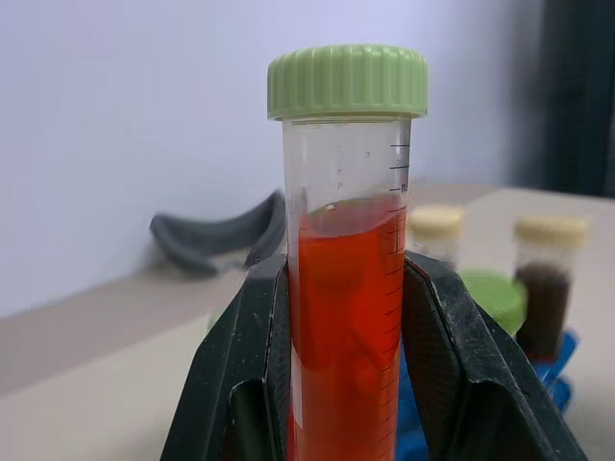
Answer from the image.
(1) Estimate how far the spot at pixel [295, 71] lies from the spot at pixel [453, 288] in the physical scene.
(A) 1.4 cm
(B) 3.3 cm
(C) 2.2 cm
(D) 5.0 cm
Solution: (D) 5.0 cm
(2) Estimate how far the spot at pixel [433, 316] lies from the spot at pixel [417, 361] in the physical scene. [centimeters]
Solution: 1.6 cm
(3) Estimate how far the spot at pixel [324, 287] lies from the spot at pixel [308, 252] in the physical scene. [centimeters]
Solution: 0.8 cm
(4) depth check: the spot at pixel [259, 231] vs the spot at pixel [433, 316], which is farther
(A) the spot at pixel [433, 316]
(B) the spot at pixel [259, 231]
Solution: (B) the spot at pixel [259, 231]
